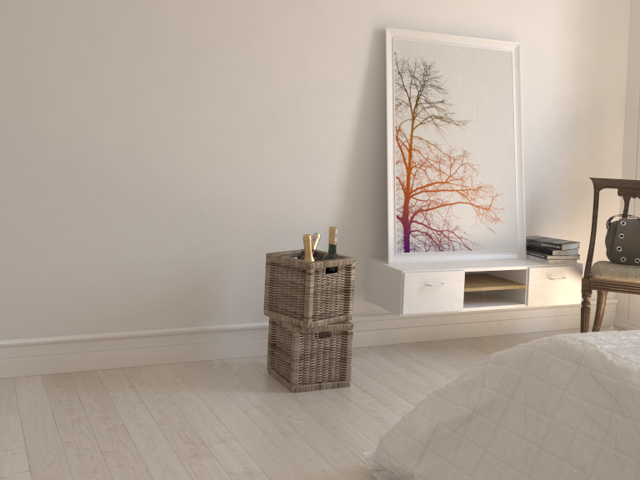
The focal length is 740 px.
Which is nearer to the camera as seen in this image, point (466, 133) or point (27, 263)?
point (27, 263)

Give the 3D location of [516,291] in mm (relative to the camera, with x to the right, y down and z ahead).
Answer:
(1002, 255, 3881)

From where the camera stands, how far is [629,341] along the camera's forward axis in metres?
2.21

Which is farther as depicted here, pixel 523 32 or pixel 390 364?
pixel 523 32

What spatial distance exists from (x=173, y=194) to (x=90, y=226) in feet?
1.26

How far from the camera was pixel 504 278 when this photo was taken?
3.95 m

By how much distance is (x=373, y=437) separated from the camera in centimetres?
271

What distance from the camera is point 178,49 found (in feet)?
10.4

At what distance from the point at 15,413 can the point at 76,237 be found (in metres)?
0.75

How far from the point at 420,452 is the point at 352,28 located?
2078mm

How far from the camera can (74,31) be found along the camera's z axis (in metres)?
2.96

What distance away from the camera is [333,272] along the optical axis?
3.17m

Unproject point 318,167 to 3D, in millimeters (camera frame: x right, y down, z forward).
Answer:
(-6, -350, 3565)

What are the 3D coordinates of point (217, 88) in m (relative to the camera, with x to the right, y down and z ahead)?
(-0.47, -0.69, 3.28)

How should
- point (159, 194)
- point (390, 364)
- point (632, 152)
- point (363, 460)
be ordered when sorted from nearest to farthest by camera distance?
1. point (363, 460)
2. point (159, 194)
3. point (390, 364)
4. point (632, 152)

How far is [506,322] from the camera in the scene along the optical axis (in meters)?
4.20

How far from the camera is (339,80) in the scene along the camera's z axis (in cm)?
354

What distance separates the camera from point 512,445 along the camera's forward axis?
2133 millimetres

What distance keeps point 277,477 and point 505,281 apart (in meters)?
1.93

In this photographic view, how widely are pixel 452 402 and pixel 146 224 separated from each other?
5.15 ft

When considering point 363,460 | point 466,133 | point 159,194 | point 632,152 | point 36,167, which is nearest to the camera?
point 363,460

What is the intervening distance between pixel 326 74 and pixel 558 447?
82.0 inches

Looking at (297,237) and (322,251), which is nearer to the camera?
(322,251)
